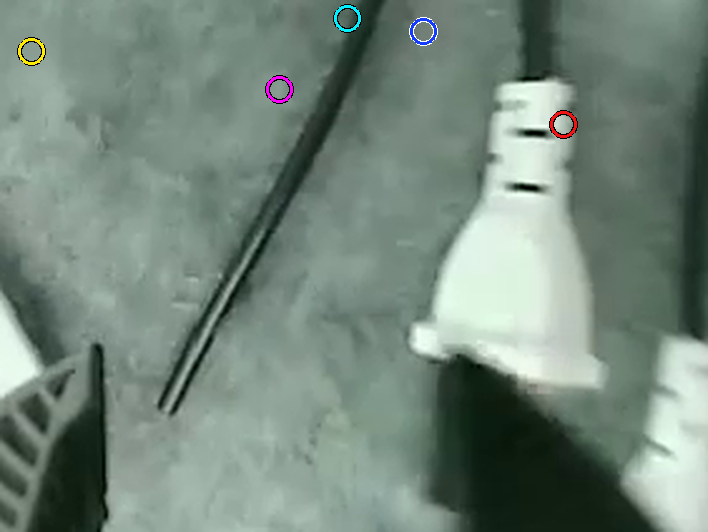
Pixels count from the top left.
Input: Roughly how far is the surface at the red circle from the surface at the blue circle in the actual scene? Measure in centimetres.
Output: The distance is about 2.1 cm.
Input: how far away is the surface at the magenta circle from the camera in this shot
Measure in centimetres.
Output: Depth: 15.3 cm.
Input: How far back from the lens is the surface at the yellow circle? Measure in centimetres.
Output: The camera is 15.6 cm from the surface at the yellow circle.
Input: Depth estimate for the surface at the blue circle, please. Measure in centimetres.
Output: The surface at the blue circle sits about 14.9 cm away.
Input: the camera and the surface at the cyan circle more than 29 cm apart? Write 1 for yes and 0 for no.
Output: 0
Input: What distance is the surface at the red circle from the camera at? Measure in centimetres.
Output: That's 14.9 cm.
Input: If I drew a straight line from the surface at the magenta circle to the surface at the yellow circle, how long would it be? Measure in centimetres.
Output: They're about 3.6 cm apart.
